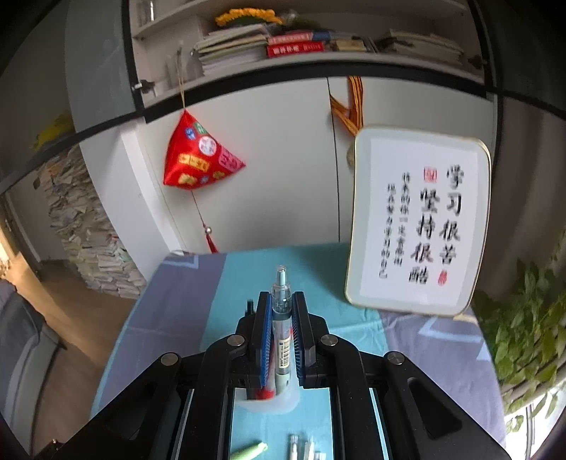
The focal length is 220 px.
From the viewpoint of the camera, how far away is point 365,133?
0.23m

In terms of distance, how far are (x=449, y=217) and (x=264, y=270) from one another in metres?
0.30

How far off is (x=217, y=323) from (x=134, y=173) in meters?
0.48

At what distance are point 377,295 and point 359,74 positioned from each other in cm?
46.8

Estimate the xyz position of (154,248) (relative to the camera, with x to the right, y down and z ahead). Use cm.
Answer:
(-43.2, 2.2, 65.5)

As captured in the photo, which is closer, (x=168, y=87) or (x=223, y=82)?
(x=223, y=82)

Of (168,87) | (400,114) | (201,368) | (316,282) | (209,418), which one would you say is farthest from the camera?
(168,87)

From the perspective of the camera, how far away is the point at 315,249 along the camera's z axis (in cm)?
39.8

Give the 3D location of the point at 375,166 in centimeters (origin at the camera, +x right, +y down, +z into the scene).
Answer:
(11.4, -9.1, 23.6)

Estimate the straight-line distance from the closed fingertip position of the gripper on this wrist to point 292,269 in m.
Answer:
0.24

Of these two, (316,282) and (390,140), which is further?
(316,282)

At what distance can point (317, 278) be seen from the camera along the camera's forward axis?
1.119 ft

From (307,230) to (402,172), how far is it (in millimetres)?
416

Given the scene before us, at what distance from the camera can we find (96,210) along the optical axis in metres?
0.68

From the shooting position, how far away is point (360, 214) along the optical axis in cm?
25.7

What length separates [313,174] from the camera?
52.7 centimetres

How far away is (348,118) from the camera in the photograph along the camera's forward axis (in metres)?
0.43

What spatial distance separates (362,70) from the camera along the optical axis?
0.36m

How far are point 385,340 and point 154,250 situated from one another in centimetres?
72.1

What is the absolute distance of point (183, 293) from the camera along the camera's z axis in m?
0.35

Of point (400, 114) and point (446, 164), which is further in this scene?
point (400, 114)

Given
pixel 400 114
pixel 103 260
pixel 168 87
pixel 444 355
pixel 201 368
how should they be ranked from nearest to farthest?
pixel 201 368, pixel 444 355, pixel 400 114, pixel 168 87, pixel 103 260

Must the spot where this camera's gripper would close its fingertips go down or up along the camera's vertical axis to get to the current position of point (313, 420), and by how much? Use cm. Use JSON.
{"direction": "down", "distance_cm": 15.5}

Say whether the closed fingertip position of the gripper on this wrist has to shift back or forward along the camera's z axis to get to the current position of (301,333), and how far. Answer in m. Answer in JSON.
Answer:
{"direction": "back", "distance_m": 0.047}

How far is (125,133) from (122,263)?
2.344ft

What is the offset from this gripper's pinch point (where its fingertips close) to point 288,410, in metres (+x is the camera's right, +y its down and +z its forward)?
(0.006, 0.147, 0.055)

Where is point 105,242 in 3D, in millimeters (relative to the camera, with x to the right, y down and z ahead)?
(-860, 4, 815)
